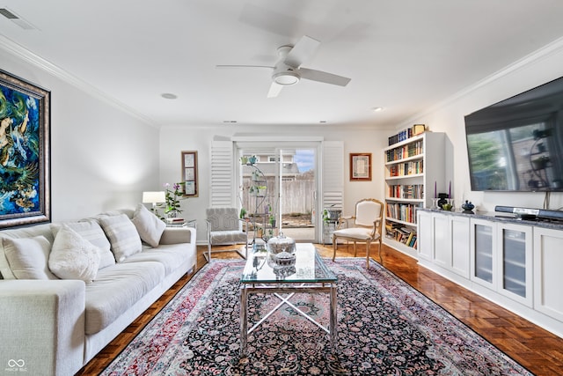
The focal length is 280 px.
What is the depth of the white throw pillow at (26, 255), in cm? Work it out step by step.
Opposite edges: (2, 245), (51, 246)
Actual size ≈ 32.5 cm
Size in pixels = √((51 - 2)² + (246 - 245)²) = 49 px
Distance = focal length · actual size / size in pixels = 280 · 32.5 / 49 = 185.7 cm
